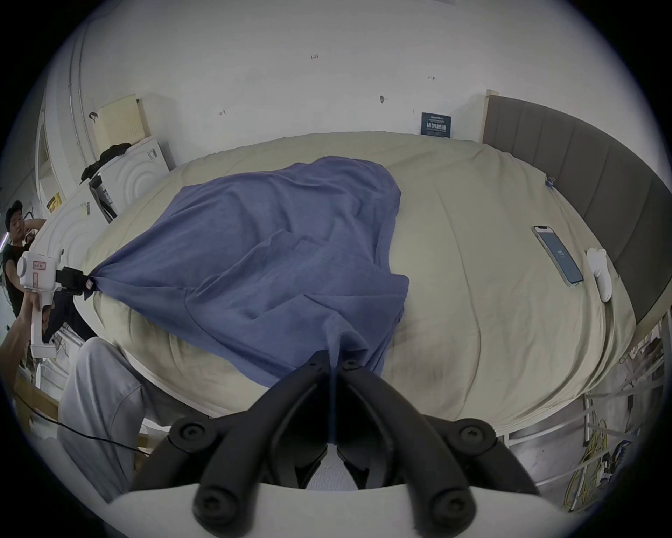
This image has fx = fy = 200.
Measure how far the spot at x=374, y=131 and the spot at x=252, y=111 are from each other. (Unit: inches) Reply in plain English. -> Measured in 3D, the distance from the spot at x=374, y=131 to the spot at x=252, y=111 is 29.5 in.
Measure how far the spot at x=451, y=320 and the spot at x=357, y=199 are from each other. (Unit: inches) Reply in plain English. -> Measured in 3D, the distance from the spot at x=451, y=320 to the spot at x=357, y=199 is 9.3 in.
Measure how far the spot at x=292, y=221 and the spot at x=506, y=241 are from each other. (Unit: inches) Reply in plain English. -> Measured in 3D, the distance from the spot at x=292, y=221 to the spot at x=506, y=241 is 14.0 in.
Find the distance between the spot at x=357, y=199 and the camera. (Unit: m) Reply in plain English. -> The spot at x=357, y=199 appears at a camera distance of 0.321 m.
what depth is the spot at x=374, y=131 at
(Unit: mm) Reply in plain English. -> Along the camera's viewing axis, the spot at x=374, y=131 is 884 mm out.
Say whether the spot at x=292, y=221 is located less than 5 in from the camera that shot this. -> no
